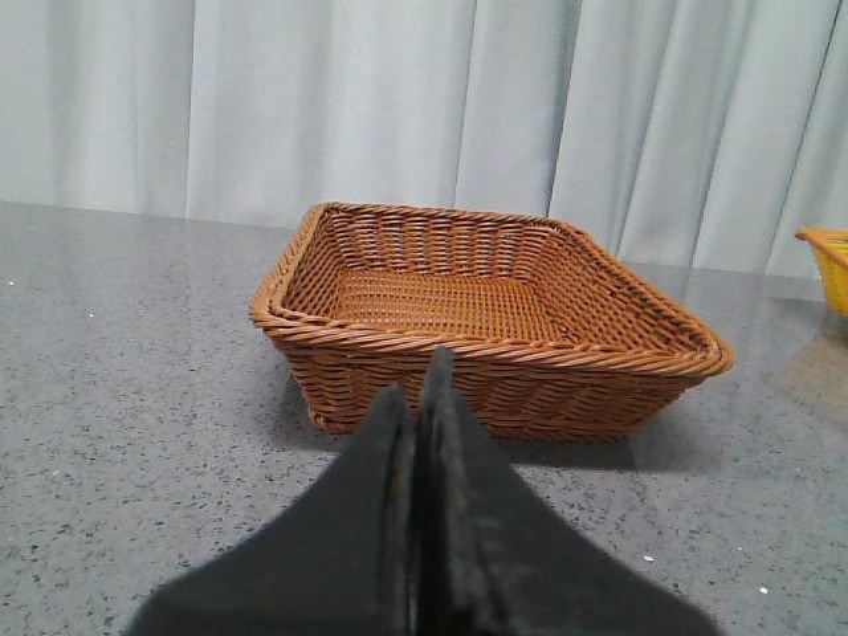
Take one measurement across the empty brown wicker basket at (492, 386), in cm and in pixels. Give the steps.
Physical span ≈ 24.2 cm
Opposite edges: (250, 314), (712, 331)
Span in pixels = √((712 − 250)² + (331 − 314)²) = 462 px
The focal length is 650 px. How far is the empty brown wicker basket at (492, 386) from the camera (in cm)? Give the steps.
Depth = focal length × physical span / span in pixels = 650 × 24.2 / 462 = 34.0 cm
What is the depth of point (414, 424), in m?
0.115
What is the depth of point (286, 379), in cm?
39.5
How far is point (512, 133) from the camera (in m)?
0.758
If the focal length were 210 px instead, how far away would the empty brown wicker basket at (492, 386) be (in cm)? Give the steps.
Depth = focal length × physical span / span in pixels = 210 × 24.2 / 462 = 11.0 cm
